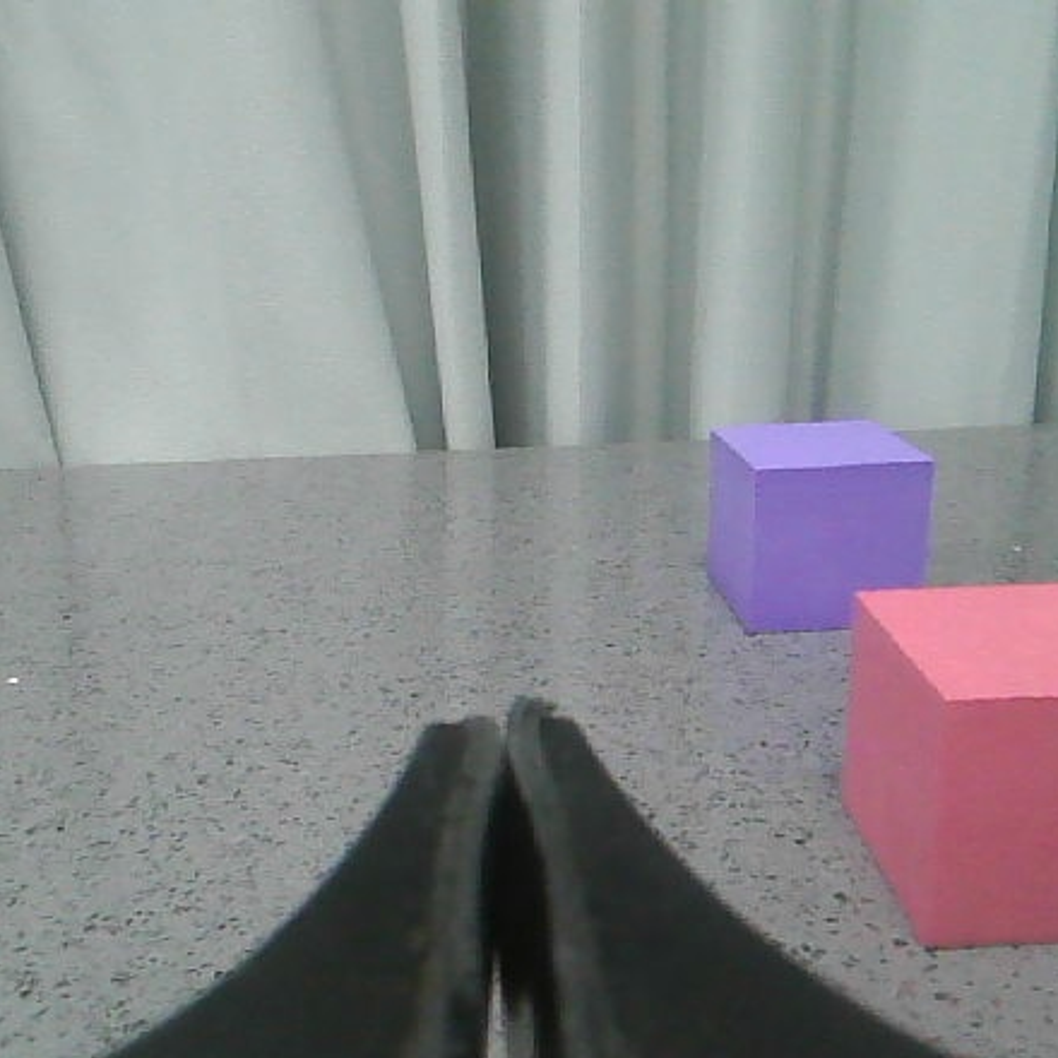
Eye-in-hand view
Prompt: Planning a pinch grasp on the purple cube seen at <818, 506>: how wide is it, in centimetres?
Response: around 8 cm

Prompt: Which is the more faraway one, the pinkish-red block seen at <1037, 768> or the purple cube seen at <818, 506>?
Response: the purple cube

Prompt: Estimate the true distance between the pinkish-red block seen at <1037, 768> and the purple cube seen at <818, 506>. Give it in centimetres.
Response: around 17 cm

